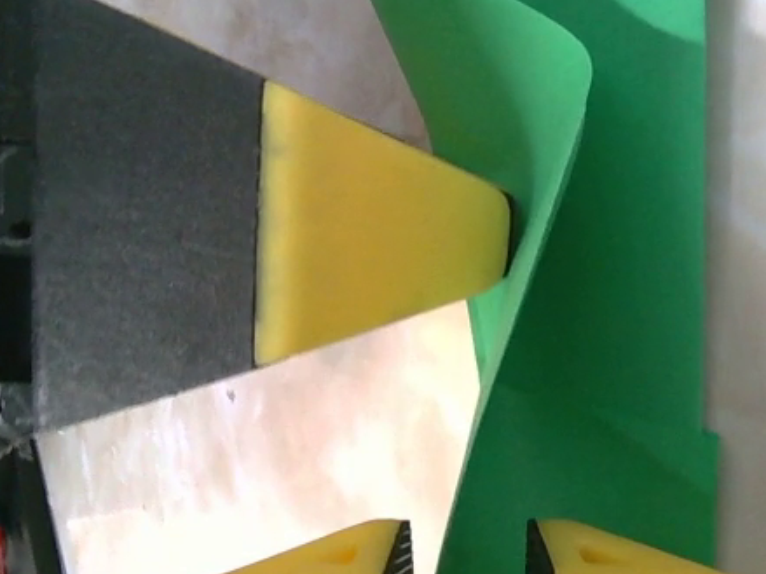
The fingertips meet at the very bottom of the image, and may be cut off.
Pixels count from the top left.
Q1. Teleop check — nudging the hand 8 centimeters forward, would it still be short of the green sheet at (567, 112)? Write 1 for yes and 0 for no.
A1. 0

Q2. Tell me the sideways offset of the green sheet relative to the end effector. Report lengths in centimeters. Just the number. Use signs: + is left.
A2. -1.4

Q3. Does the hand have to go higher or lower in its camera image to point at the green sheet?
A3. up

